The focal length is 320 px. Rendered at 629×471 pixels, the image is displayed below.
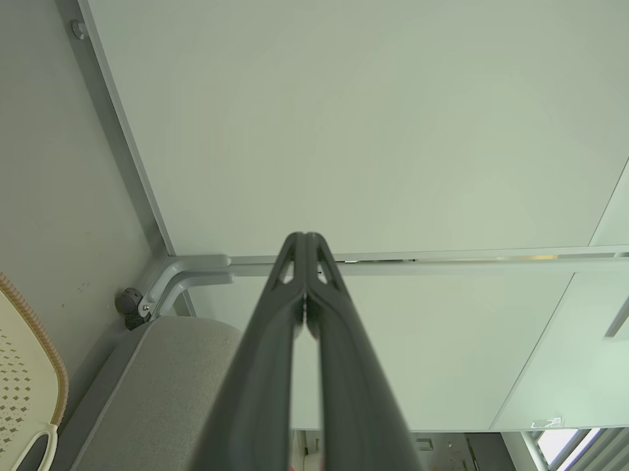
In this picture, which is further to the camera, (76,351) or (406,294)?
(406,294)

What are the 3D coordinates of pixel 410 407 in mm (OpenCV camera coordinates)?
(404, 724, 1381)

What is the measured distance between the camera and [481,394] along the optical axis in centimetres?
131.6

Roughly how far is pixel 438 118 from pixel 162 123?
599 mm

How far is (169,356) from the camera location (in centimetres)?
64.4

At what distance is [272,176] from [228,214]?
0.163 meters

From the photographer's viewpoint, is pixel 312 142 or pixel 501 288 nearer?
pixel 312 142

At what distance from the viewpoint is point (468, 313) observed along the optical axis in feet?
3.426

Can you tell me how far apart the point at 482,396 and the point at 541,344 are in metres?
0.353

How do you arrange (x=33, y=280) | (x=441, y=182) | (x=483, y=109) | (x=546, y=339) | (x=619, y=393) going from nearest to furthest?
(x=33, y=280), (x=483, y=109), (x=441, y=182), (x=546, y=339), (x=619, y=393)

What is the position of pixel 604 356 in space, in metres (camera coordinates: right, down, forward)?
(1.038, 0.436, 1.172)

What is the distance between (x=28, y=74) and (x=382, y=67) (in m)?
0.651

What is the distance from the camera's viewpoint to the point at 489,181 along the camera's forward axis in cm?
77.0

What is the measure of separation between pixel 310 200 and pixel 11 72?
0.624 meters

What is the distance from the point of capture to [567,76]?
2.064 feet

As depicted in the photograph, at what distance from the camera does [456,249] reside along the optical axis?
2.934ft

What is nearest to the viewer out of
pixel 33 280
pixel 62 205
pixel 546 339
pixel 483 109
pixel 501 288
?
pixel 33 280

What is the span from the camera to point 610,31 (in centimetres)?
57.9

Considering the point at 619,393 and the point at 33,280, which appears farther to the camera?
the point at 619,393

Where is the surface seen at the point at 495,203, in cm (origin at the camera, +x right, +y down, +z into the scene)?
(44.4, -8.0, 80.5)

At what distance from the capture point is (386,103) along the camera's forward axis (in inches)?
26.24

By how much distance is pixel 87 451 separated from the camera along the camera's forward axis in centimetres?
49.2

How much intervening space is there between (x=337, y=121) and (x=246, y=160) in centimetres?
22.8
